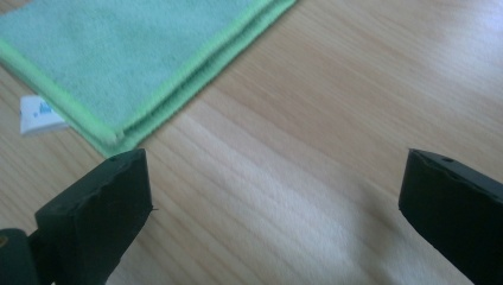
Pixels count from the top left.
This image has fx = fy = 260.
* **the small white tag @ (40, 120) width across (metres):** 0.019
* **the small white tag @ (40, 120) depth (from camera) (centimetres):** 12.8
